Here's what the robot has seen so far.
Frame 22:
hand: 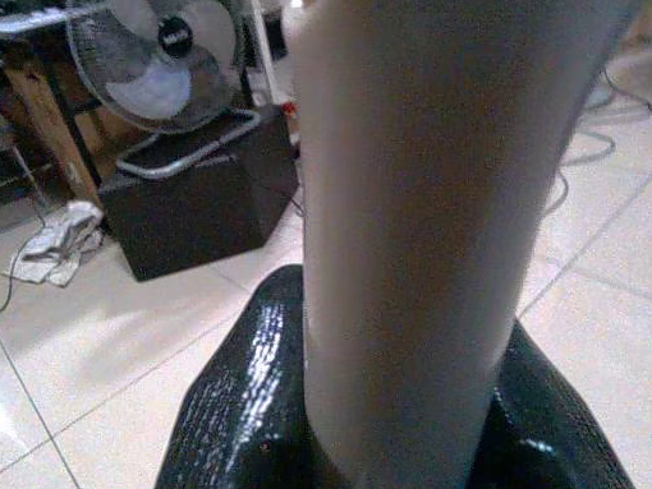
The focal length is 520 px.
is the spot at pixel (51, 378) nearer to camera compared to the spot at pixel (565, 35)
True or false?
False

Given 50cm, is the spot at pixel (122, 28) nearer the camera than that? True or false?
False

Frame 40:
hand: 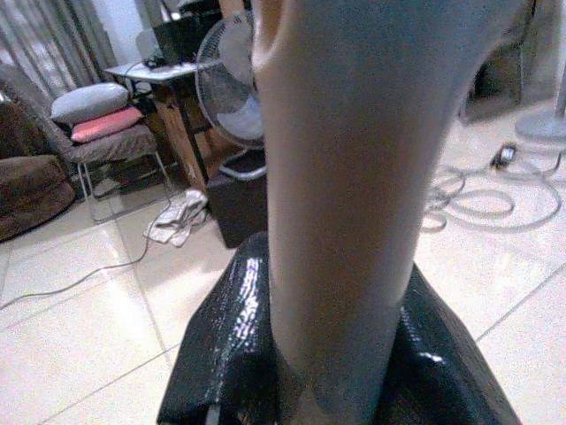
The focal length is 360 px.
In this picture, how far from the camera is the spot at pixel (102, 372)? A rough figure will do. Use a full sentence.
The camera's distance to the spot at pixel (102, 372) comes out to 100cm.

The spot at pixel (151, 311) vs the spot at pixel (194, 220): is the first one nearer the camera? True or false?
True

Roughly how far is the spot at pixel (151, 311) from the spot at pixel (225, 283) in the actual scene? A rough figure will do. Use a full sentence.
The real-world distance between the spot at pixel (151, 311) and the spot at pixel (225, 283) is approximately 121cm.

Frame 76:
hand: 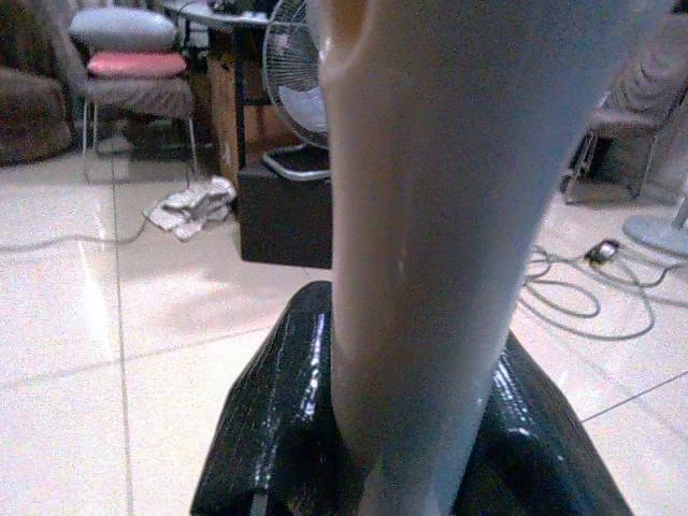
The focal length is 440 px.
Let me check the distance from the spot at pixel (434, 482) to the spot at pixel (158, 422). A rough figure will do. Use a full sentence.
The straight-line distance between the spot at pixel (434, 482) and the spot at pixel (158, 422) is 91cm.

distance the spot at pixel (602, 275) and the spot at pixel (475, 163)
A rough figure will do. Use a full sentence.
The Euclidean distance from the spot at pixel (602, 275) to the spot at pixel (475, 163) measures 156cm.

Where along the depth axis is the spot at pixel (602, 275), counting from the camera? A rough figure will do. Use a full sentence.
In camera coordinates, the spot at pixel (602, 275) has a depth of 138cm.

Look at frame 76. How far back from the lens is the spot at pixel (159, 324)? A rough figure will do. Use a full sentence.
The estimated depth of the spot at pixel (159, 324) from the camera is 104cm.

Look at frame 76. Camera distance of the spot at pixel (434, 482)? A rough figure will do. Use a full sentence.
The estimated depth of the spot at pixel (434, 482) from the camera is 6cm.

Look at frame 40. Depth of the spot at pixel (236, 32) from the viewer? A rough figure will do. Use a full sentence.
In camera coordinates, the spot at pixel (236, 32) has a depth of 108cm.

